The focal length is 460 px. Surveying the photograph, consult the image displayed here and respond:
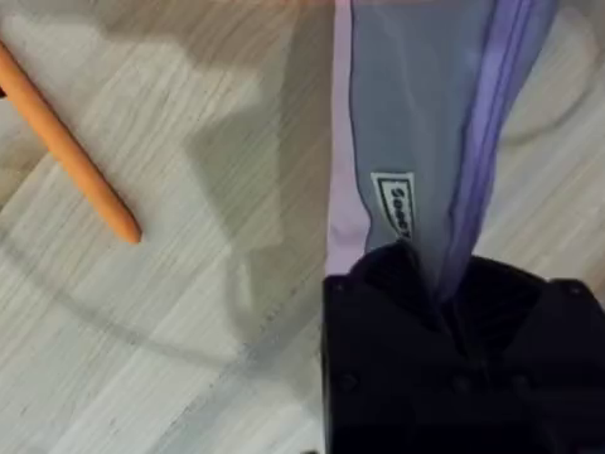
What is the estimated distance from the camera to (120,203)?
0.737ft

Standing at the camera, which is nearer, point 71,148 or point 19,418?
point 71,148

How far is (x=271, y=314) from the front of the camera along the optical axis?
26.2 cm

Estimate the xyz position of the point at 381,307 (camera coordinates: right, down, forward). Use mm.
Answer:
(23, 23, 130)

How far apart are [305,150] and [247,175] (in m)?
0.033

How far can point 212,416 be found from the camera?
0.275 metres

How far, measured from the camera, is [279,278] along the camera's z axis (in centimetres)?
25.7

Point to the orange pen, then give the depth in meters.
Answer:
(49,126), 0.206 meters

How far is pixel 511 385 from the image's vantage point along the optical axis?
0.100m

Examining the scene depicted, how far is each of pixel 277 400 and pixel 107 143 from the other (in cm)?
17.5

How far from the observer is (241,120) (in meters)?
0.228

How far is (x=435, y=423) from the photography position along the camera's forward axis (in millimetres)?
91

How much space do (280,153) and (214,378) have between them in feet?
0.445

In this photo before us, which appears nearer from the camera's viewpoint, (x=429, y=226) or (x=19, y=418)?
(x=429, y=226)

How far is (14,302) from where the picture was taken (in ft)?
0.762

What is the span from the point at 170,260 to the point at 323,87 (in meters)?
0.118

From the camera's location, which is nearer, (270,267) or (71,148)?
(71,148)

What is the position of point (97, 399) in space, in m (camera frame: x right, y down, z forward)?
(-0.113, 0.095, 0.257)
